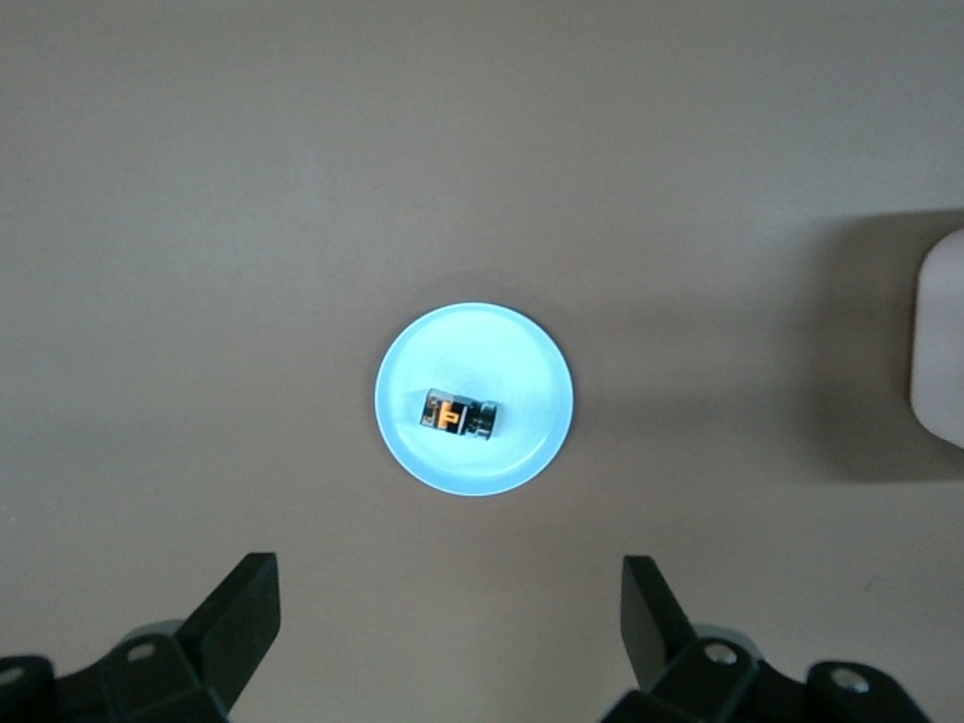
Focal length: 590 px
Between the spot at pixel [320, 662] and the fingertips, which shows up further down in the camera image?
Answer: the spot at pixel [320, 662]
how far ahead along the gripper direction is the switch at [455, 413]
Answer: 0.368 m
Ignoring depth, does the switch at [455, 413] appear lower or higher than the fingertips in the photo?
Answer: higher
